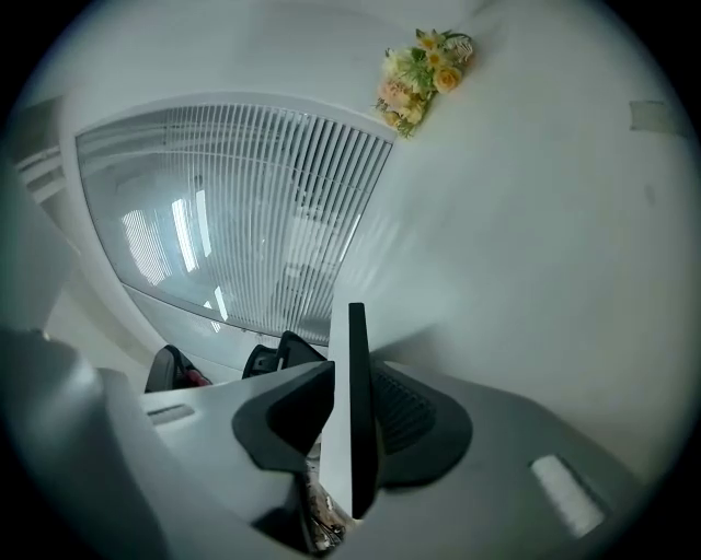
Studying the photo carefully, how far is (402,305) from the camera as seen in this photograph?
16.8 centimetres

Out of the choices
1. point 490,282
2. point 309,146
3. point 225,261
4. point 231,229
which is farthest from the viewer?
point 225,261

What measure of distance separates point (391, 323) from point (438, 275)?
7.9 centimetres

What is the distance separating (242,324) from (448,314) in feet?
3.781

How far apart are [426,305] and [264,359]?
797 millimetres

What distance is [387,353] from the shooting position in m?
0.168

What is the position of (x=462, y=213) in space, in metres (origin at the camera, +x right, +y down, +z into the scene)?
(0.089, -0.051, 0.112)

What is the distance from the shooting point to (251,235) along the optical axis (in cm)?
55.1

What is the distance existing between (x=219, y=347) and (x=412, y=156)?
1.826 meters

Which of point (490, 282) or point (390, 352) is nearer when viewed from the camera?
point (490, 282)

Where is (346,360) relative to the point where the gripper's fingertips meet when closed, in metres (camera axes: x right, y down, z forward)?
(-0.001, 0.100, 0.181)

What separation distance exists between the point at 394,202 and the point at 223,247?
2.205 ft

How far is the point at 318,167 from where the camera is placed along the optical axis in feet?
1.368

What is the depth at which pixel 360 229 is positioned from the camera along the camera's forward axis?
18.53 inches

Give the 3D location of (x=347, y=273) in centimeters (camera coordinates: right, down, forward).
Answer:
(-0.9, -1.2, 47.9)

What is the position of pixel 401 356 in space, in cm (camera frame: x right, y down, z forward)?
(4.8, 7.3, 14.3)

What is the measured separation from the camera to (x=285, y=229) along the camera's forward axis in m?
0.542

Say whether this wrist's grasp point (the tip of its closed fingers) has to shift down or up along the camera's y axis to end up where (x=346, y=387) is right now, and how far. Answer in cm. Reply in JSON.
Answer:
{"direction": "down", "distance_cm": 13.2}

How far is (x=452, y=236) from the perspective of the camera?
0.119 meters

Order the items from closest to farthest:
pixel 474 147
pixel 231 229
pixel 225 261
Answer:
pixel 474 147 → pixel 231 229 → pixel 225 261

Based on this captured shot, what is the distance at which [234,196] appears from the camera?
0.453m

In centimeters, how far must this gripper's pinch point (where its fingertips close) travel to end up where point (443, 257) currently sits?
11.1

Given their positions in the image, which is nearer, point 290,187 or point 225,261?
point 290,187

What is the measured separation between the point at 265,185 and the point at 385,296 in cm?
49.8

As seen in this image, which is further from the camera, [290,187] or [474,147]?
[290,187]

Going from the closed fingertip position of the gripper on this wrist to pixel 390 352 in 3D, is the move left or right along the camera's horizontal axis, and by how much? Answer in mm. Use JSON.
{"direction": "right", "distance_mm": 49}

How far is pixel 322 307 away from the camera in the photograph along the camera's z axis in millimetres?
817
